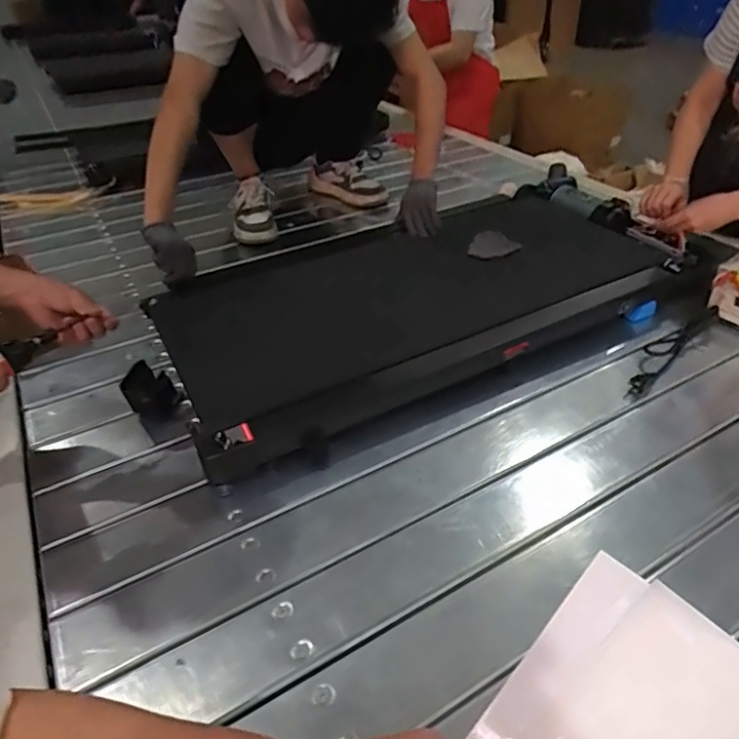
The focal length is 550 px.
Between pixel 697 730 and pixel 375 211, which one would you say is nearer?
pixel 697 730

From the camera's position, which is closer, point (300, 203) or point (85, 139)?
point (300, 203)

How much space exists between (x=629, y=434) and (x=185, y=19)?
107.7cm

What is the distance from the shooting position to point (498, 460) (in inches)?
31.43

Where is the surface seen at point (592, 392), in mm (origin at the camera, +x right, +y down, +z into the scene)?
(373, 38, 921)

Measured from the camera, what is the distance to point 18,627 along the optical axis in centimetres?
61.1

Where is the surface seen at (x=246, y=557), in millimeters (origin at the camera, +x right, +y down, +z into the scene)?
(-151, 230, 676)

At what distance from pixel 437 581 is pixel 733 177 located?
1194 mm

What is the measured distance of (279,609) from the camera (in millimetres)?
617

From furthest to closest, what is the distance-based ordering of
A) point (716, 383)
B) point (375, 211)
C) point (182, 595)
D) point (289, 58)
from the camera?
point (375, 211) → point (289, 58) → point (716, 383) → point (182, 595)

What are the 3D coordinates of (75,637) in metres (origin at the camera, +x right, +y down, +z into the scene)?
(-0.323, 0.294, 0.605)

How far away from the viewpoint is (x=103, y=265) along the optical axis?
4.559 ft

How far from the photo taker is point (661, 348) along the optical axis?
99.5 centimetres

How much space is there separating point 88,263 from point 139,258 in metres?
0.163

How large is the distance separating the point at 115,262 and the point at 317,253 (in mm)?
542

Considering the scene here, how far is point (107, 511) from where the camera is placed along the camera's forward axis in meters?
0.736

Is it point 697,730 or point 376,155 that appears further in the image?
point 376,155

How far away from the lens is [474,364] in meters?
0.905

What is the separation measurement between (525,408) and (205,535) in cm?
52.0

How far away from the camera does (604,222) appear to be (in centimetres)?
127.4

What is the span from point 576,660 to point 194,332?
36.90 inches

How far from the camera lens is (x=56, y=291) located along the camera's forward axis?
0.777 meters

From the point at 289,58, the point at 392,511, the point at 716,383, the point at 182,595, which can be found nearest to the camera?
the point at 182,595
